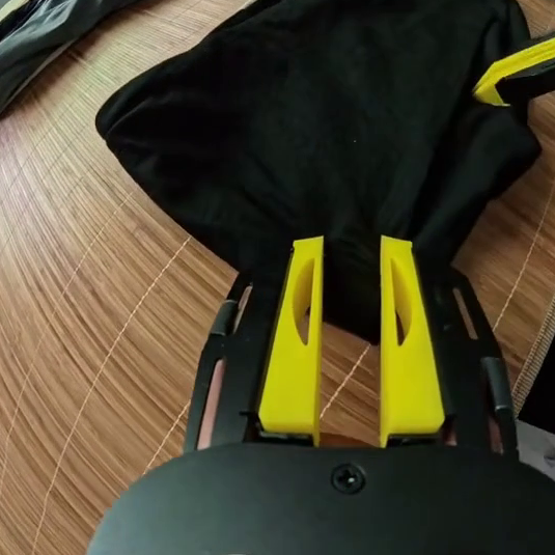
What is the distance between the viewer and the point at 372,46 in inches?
7.84

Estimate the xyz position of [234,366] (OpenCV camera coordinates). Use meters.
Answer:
(-0.012, 0.024, 0.080)

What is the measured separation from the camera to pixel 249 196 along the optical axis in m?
0.20

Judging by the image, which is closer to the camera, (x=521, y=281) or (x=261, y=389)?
(x=261, y=389)

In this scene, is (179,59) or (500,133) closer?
(500,133)

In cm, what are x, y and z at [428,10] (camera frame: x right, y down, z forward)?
(13.9, -27.5, 19.3)

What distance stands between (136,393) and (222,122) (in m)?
0.21

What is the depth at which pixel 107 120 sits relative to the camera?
18.3cm

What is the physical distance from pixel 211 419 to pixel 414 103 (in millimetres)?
238

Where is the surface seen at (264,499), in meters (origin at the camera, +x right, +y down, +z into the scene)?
(-0.005, 0.042, 0.048)

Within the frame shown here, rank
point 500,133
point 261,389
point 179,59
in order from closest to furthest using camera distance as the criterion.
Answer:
point 261,389, point 500,133, point 179,59

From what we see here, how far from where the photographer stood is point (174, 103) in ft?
0.62

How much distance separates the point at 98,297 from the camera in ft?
0.70

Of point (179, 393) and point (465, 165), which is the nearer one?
point (465, 165)

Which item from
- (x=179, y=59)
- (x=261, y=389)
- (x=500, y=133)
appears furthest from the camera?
(x=179, y=59)

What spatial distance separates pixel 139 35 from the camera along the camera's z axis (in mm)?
275

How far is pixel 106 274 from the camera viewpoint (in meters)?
0.22

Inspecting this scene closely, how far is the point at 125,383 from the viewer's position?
0.20 metres

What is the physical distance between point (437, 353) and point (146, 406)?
0.20 metres

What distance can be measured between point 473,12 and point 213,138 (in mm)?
309

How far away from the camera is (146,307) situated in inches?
8.11

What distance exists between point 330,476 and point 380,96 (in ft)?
0.78

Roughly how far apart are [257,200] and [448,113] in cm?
16.0
